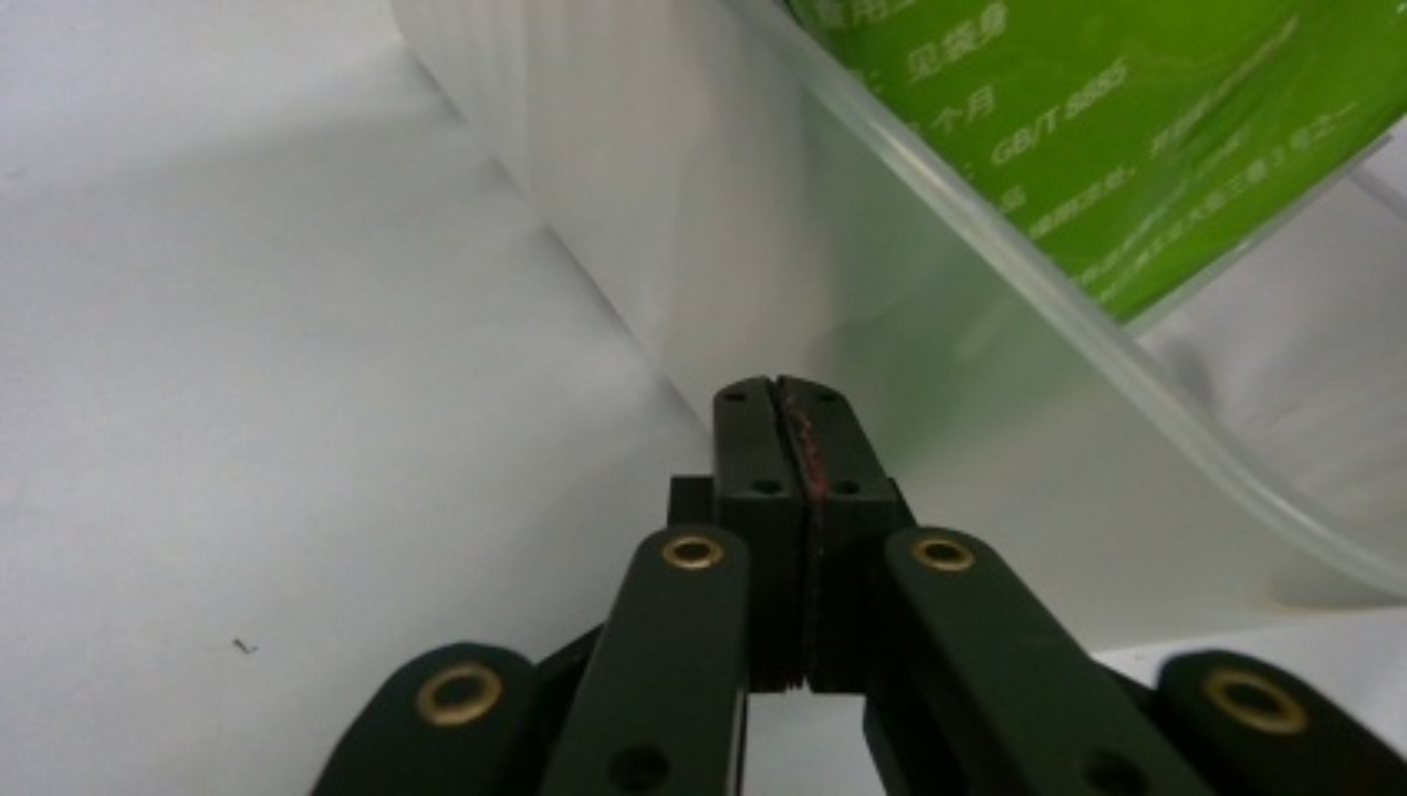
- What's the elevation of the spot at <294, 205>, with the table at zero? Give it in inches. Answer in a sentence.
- It's 0.0 inches up.
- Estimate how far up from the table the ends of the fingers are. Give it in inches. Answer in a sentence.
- The tips are 1.5 inches up.
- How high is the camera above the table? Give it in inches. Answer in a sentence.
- It's 5.4 inches up.
